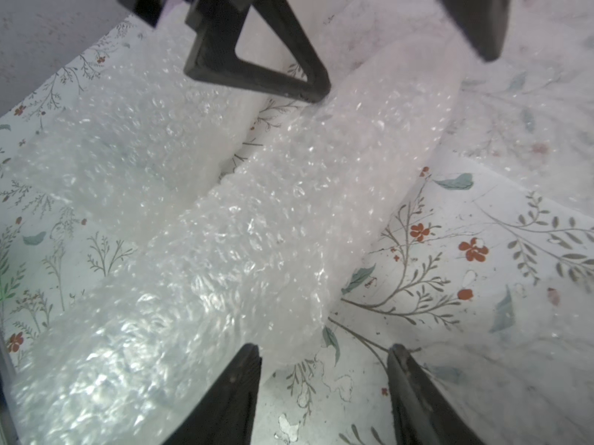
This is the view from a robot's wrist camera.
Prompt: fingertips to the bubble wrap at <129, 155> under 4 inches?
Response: No.

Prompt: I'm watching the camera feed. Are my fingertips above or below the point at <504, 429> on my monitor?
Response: Above.

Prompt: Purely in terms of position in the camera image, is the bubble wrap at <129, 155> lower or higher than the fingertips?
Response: Higher.

